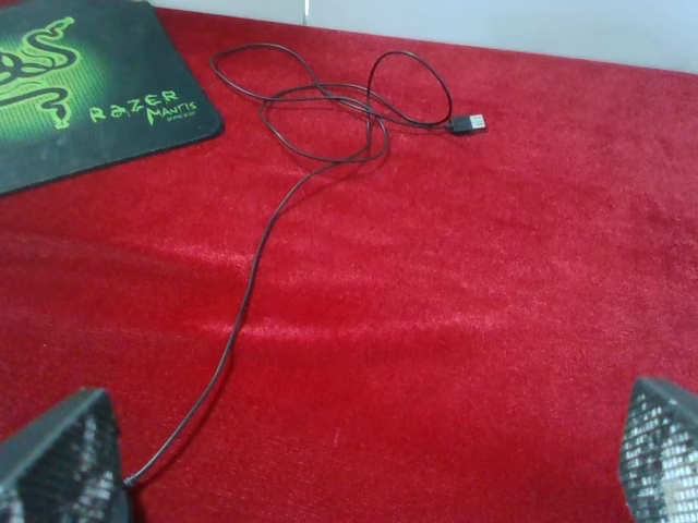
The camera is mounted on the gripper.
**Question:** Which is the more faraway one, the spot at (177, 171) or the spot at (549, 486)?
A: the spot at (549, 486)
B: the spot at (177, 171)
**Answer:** B

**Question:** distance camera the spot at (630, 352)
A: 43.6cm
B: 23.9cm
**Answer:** A

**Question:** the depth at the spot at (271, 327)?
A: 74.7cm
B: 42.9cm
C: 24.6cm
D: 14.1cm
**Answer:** B

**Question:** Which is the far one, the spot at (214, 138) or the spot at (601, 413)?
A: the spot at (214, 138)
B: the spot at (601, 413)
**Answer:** A

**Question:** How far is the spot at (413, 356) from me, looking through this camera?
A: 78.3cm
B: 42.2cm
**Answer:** B

